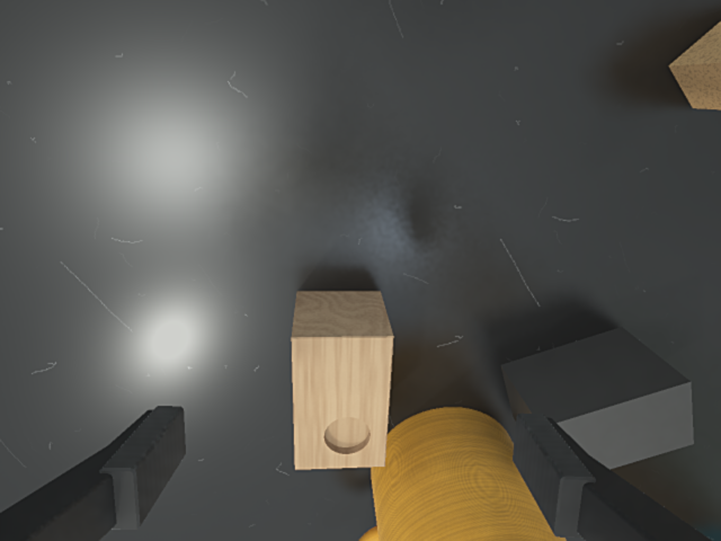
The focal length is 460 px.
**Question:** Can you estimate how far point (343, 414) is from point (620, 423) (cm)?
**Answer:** 13 centimeters

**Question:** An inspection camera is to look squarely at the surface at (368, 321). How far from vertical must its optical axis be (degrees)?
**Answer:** 90 deg

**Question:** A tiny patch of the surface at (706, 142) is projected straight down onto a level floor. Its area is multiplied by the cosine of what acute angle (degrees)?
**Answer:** 0 deg

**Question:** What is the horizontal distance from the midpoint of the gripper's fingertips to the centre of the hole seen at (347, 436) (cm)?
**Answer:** 5 centimeters

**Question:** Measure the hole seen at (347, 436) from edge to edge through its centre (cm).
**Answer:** 2 centimeters

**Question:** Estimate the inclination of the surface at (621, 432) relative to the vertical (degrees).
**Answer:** 90 deg

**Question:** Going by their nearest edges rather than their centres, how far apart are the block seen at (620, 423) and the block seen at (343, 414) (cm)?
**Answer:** 7 centimeters

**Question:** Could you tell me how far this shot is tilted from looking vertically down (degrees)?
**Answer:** 22 deg

